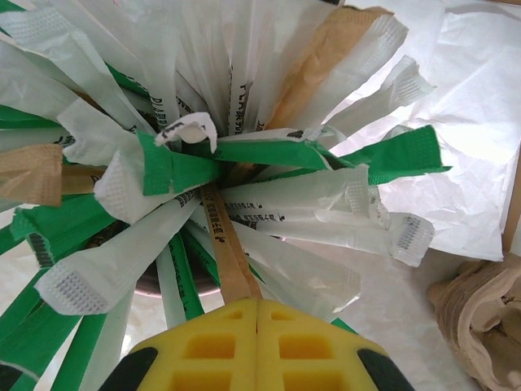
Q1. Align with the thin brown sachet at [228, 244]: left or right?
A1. left

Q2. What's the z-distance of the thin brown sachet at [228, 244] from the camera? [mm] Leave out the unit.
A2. 115

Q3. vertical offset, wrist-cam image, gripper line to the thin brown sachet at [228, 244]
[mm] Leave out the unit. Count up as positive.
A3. +7

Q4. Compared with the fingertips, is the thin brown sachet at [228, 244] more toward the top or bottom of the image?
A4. top

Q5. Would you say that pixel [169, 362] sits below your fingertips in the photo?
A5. yes

